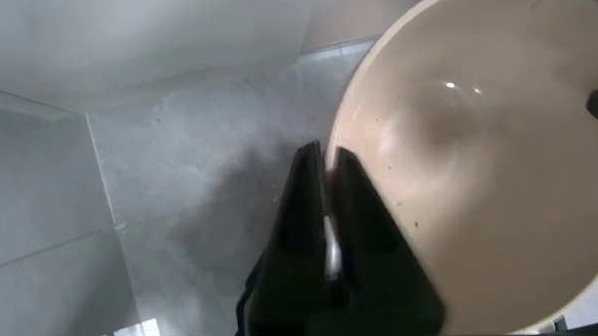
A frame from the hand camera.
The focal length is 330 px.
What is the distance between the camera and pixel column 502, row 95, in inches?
About 6.3 inches.
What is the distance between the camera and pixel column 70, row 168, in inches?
About 22.0 inches.
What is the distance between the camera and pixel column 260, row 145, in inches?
About 27.2 inches.
